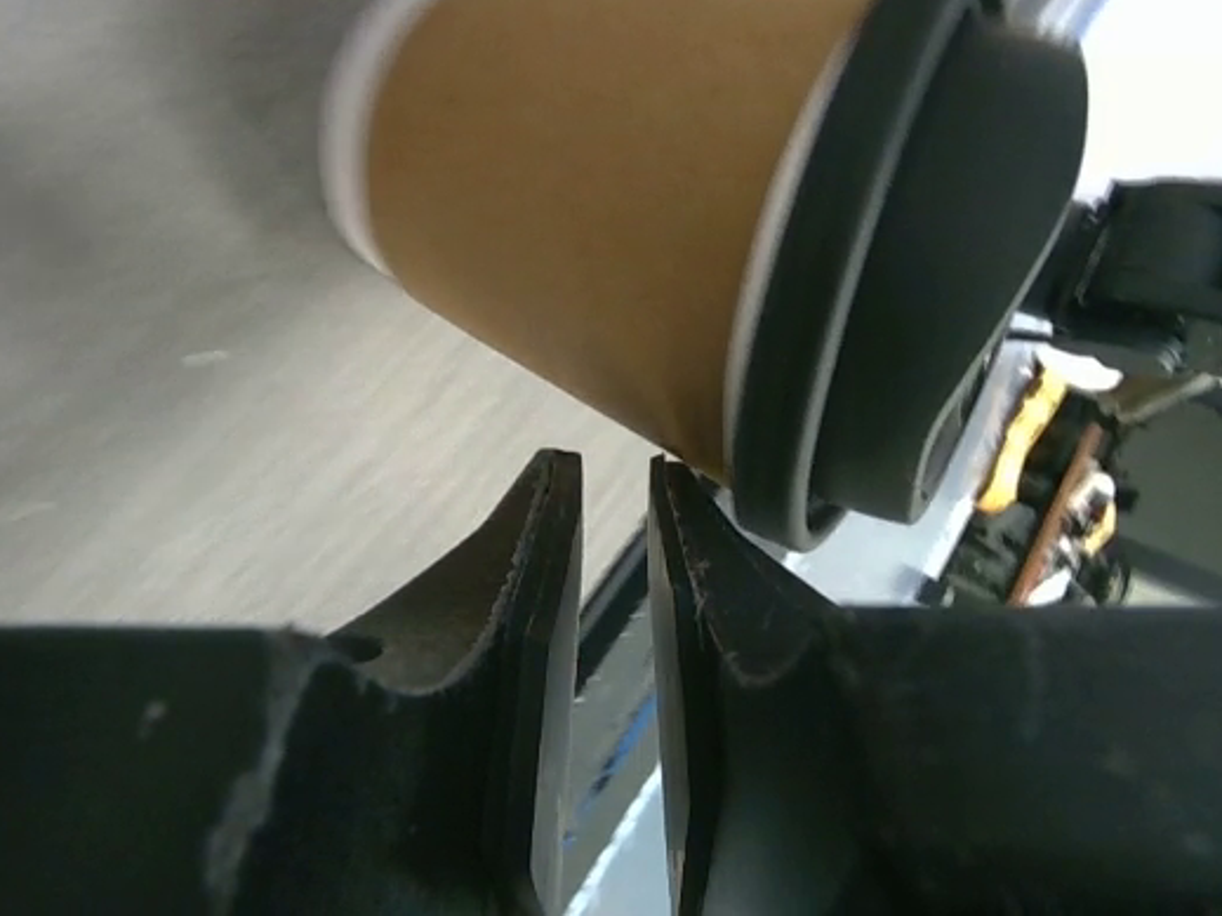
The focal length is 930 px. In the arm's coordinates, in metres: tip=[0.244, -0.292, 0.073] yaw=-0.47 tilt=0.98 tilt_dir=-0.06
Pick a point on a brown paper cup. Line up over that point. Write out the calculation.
Brown paper cup: pixel (559, 140)
Where the gripper would land: (354, 352)
Error right in the image: about -0.003 m
Error up in the image: about 0.054 m
Image right, in the arm's axes = (cos(yaw), sin(yaw)) = (cos(-0.47), sin(-0.47)) = (0.892, -0.453)
Image up, in the arm's axes = (-sin(yaw), cos(yaw)) = (0.453, 0.892)
Move = error right * image right + error up * image up = -0.003 * (0.892, -0.453) + 0.054 * (0.453, 0.892) = (0.022, 0.050) m
Goal = tip + move = (0.244, -0.292) + (0.022, 0.050) = (0.266, -0.242) m
Length of the move = sqrt(0.022^2 + 0.050^2) = 0.055 m
Already lined up (within 0.02 m)? 0.055 >= 0.02, so no
